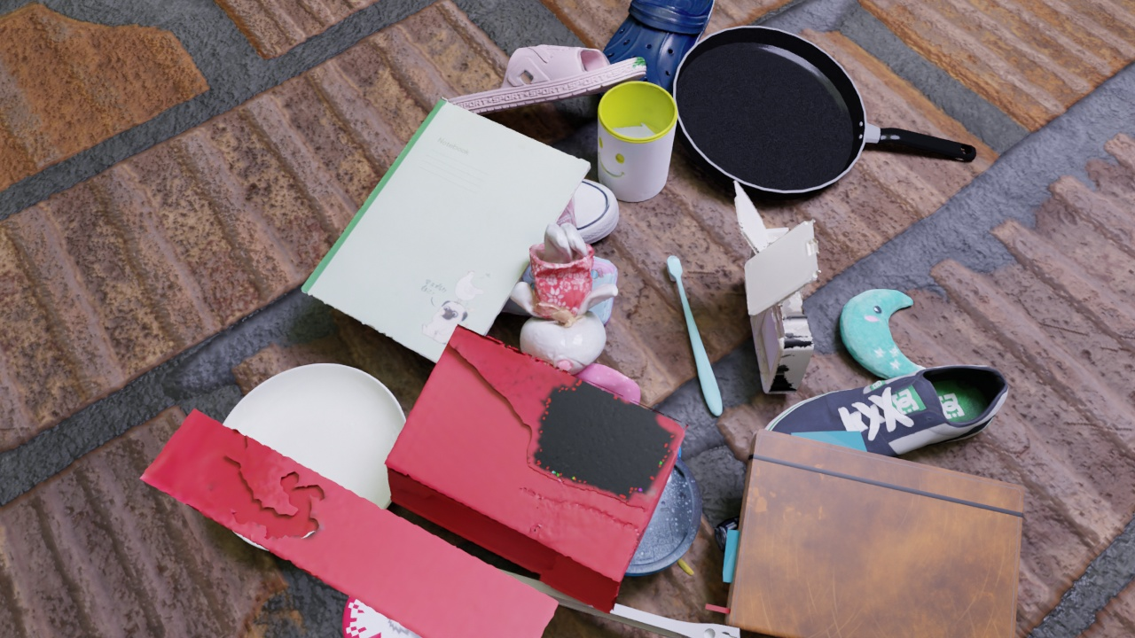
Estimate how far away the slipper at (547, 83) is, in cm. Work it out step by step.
Edges: (447, 100), (646, 64)
Real span across the view: about 22.4 cm
Apparent span = sqrt((646 - 447)^2 + (100 - 64)^2) = 202 px
Focal length: about 810 px
Depth = focal length * real span / apparent span = 810 * 22.4 / 202 = 89.8 cm
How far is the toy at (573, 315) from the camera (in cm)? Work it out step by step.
Edges: (552, 223), (638, 402)
Real span across the view: about 18.5 cm
Apparent span = sqrt((638 - 552)^2 + (402 - 223)^2) = 199 px
Depth = focal length * real span / apparent span = 810 * 18.5 / 199 = 75.3 cm
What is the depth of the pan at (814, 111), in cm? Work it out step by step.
Edges: (675, 75), (974, 157)
Real span across the view: about 35.4 cm
Apparent span = sqrt((974 - 675)^2 + (157 - 75)^2) = 310 px
Depth = focal length * real span / apparent span = 810 * 35.4 / 310 = 92.5 cm
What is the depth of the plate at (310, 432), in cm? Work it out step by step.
Edges: (228, 414), (391, 501)
Real span across the view: about 17.2 cm
Apparent span = sqrt((391 - 228)^2 + (501 - 414)^2) = 185 px
Depth = focal length * real span / apparent span = 810 * 17.2 / 185 = 75.3 cm
